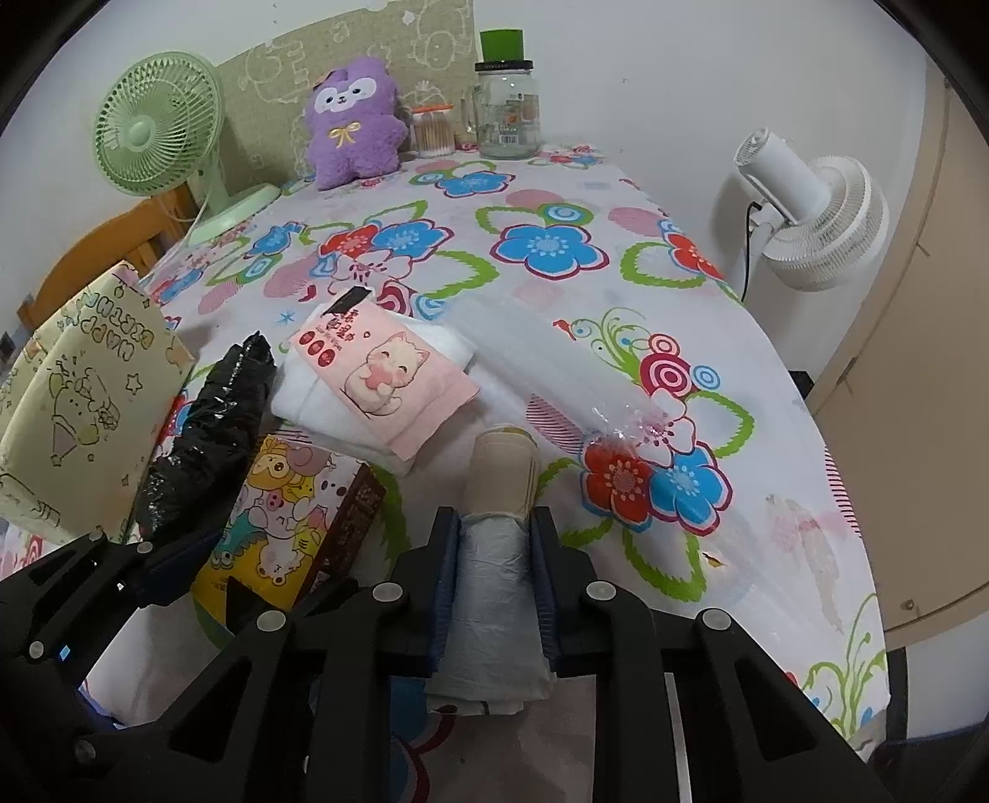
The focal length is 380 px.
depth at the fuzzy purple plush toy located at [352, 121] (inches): 14
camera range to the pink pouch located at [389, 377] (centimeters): 14
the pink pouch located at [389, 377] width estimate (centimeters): 4
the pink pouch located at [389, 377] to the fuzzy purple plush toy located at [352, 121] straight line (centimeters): 46
